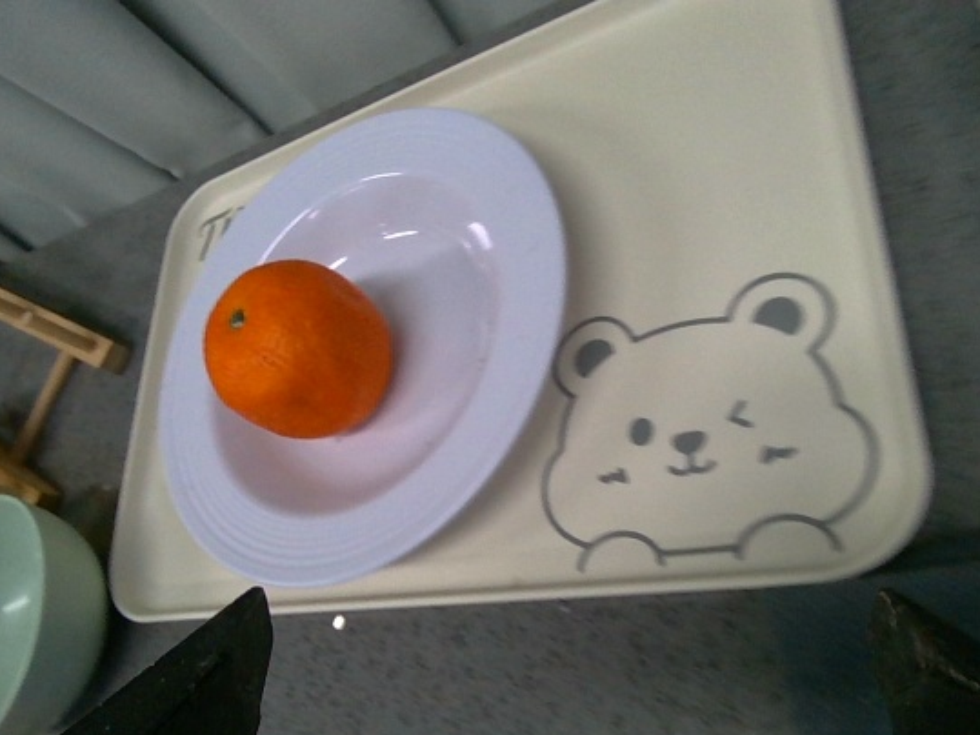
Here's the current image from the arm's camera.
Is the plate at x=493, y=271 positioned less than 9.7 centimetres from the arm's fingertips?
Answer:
No
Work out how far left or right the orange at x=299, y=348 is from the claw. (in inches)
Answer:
3 inches left, roughly.
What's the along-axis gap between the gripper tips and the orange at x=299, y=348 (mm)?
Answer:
191 millimetres from the fingertips.
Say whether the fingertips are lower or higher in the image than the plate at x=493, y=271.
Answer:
The fingertips are lower in the image.
